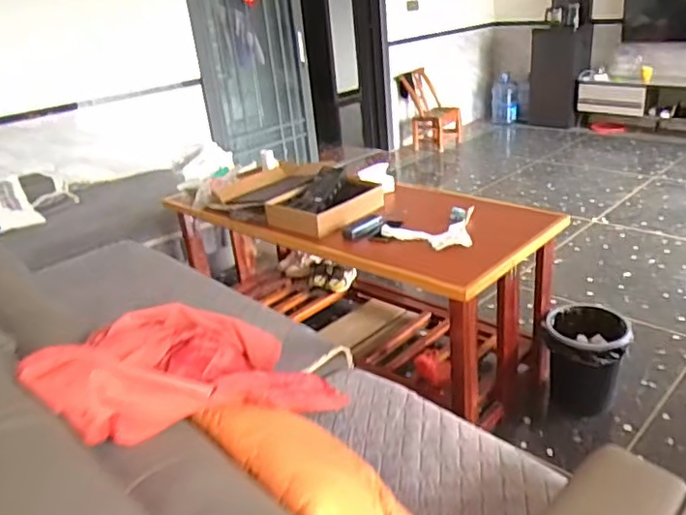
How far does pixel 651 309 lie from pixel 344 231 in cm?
131.4

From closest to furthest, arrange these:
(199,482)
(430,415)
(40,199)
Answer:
(199,482) < (430,415) < (40,199)

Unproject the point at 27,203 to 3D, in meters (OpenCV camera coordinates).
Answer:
(-1.336, -0.228, 2.548)

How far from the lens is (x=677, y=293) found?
233.2 cm

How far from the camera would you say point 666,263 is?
2.522 m

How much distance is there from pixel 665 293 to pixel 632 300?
0.136 metres

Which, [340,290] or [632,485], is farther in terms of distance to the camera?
[340,290]

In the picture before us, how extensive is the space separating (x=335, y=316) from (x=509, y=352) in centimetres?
85.6

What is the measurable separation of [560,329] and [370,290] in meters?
0.871

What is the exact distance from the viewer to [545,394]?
6.278 feet

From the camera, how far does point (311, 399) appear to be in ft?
4.255

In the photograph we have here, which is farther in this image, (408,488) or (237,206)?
(237,206)

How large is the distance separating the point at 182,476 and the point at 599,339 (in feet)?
4.638

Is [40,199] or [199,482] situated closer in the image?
[199,482]

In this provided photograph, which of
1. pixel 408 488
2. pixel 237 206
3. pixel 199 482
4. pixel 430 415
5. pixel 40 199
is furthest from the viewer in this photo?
pixel 40 199

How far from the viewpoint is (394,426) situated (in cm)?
131.7

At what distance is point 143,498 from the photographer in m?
0.785

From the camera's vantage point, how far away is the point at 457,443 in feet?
4.085

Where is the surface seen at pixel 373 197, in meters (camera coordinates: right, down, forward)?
(0.102, -0.192, 1.909)

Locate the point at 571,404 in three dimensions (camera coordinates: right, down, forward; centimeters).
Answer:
(73.4, 47.1, 187.8)

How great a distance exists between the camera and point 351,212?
1834 mm

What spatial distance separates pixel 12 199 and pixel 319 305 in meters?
1.368

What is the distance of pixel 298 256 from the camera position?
8.185 ft
